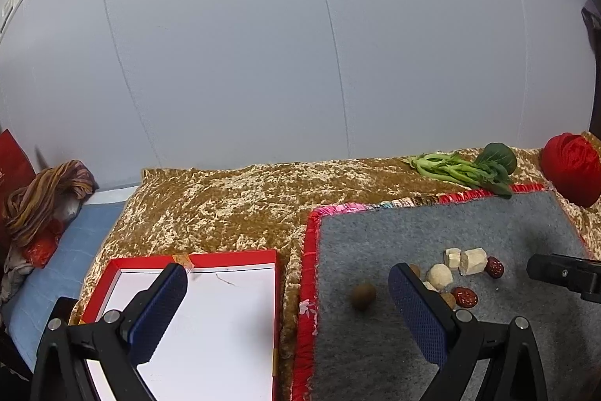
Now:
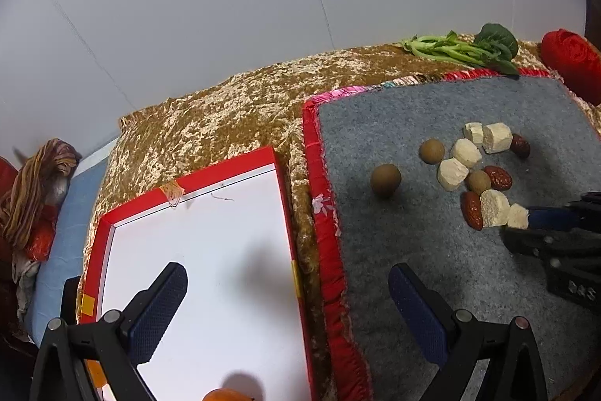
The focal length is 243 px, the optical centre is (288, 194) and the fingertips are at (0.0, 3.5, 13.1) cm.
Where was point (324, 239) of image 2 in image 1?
[303, 336]
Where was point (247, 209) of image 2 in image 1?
[244, 295]
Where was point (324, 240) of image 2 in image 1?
[302, 336]
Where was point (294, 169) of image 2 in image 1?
[290, 273]
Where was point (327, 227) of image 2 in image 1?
[307, 327]
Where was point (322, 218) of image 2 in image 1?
[304, 319]
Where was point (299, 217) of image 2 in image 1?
[286, 314]
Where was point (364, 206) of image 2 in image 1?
[341, 314]
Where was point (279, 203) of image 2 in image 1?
[272, 297]
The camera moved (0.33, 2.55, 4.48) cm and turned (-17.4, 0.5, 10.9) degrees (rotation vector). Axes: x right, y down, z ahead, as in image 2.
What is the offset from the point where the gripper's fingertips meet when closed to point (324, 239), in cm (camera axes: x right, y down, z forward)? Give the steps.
Same point in image 1: (303, 336)
Lens distortion: too large to triangulate
Estimated depth ≈ 16.7 cm
Right of the camera ≈ 2.6 cm
Down from the camera ≈ 3.2 cm
Offset = (right, down, depth) - fingertips = (2.6, 3.2, 16.7) - (0.0, 3.5, 13.1) = (2.6, -0.3, 3.6) cm
Would the fingertips close on that exact spot? no
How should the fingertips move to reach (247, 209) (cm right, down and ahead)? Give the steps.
Same point in image 1: (244, 295)
Lens distortion: too large to triangulate
Estimated depth ≈ 21.6 cm
Right of the camera = (x - centre x) * depth / focal length = (247 - 288) * 21.6 / 243 = -3.6 cm
Down from the camera = (y - centre y) * depth / focal length = (209 - 194) * 21.6 / 243 = 1.3 cm
Offset = (right, down, depth) - fingertips = (-3.6, 1.3, 21.6) - (0.0, 3.5, 13.1) = (-3.6, -2.2, 8.5) cm
Would the fingertips close on that exact spot? no
